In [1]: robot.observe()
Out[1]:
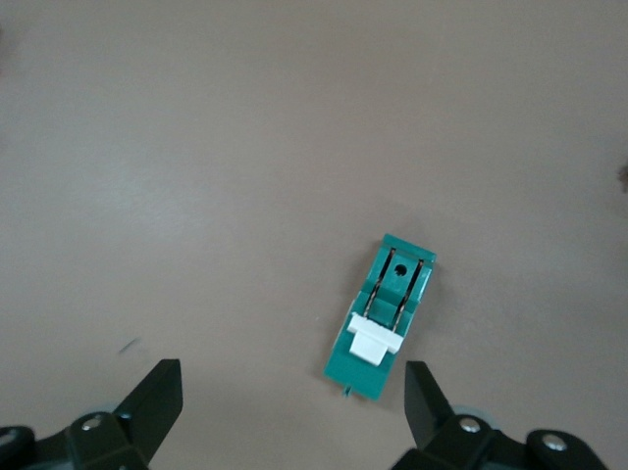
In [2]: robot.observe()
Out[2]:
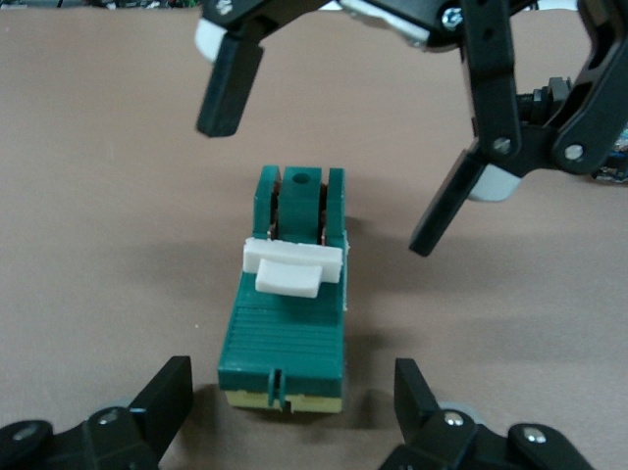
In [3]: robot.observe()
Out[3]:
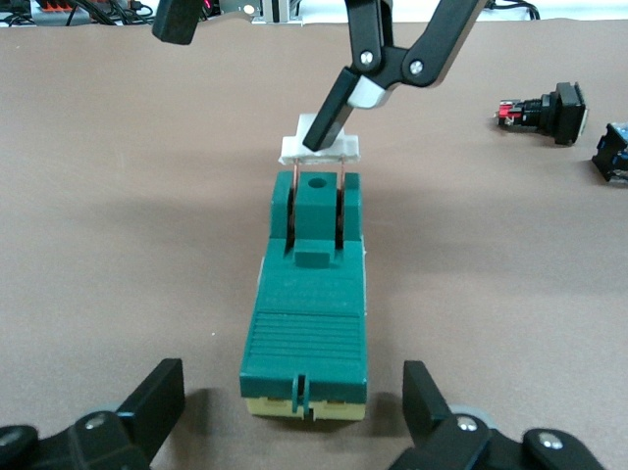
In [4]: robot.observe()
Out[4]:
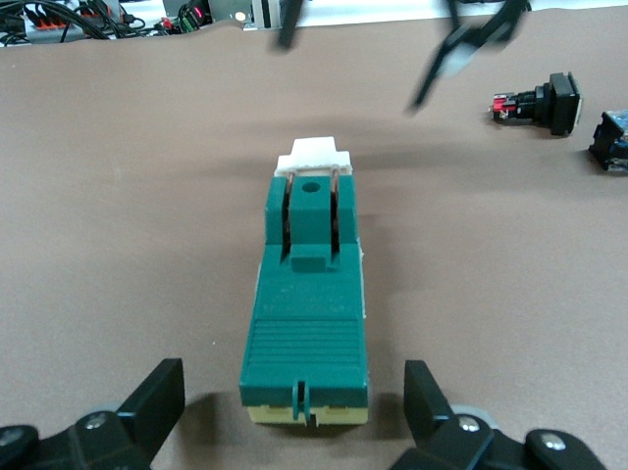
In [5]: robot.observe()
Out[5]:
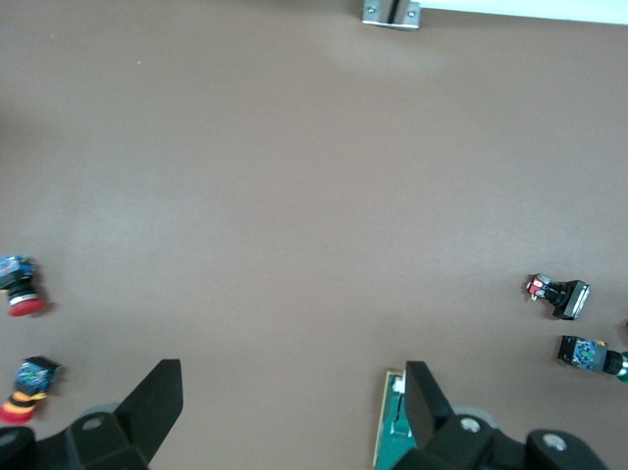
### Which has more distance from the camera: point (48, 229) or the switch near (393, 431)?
Point (48, 229).

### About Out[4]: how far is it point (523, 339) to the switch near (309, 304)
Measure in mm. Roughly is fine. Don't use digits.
Ninety-eight millimetres.

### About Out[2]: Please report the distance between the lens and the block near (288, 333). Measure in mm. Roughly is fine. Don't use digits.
One hundred thirty-eight millimetres.

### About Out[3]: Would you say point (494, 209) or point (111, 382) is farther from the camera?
Point (494, 209).

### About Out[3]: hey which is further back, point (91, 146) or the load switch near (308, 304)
Point (91, 146).

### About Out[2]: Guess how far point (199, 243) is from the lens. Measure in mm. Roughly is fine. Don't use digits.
Two hundred seventeen millimetres.

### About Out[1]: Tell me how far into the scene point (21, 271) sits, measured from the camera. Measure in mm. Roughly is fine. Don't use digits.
Three hundred forty-two millimetres.

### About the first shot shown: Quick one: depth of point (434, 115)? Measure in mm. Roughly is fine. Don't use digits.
Three hundred fifty-four millimetres.

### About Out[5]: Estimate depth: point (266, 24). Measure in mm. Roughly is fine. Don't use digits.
Five hundred fifty-six millimetres.

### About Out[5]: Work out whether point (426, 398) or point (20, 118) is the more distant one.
Point (20, 118).

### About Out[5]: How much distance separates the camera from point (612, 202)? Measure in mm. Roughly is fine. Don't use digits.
Five hundred nineteen millimetres.

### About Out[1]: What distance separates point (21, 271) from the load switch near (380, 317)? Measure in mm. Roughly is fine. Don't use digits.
Three hundred twenty-two millimetres.

